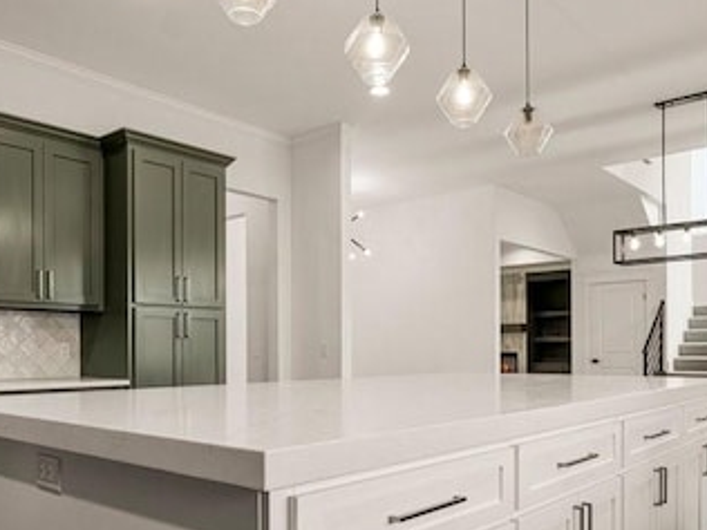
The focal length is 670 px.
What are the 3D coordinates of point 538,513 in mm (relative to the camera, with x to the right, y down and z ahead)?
(447, 603, 1547)

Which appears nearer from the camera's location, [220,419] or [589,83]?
[220,419]

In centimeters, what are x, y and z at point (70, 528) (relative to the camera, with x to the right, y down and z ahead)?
(-57, 53, 129)

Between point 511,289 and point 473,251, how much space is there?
3.65 meters

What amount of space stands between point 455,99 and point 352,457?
215 cm

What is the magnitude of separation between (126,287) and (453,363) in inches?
177

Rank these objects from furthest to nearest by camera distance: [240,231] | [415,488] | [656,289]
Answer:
[656,289] → [240,231] → [415,488]

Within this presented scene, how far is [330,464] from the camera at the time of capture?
999mm

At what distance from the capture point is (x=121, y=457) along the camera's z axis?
110 cm

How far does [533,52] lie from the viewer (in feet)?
14.4

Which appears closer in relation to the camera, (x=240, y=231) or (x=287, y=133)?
(x=287, y=133)

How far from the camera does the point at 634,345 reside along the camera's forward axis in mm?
8950

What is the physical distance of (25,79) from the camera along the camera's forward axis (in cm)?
425

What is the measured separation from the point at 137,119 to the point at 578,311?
6.68 metres

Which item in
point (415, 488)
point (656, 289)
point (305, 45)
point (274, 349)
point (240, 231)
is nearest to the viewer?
point (415, 488)

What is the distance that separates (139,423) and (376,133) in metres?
5.00

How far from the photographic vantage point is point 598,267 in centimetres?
920

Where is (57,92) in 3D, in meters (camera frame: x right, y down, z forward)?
(-1.86, -1.06, 4.40)

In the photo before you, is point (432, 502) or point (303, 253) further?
point (303, 253)

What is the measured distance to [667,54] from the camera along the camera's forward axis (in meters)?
4.44

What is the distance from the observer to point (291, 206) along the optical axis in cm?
591

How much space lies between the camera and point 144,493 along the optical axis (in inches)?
44.3

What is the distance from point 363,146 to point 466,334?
2507mm
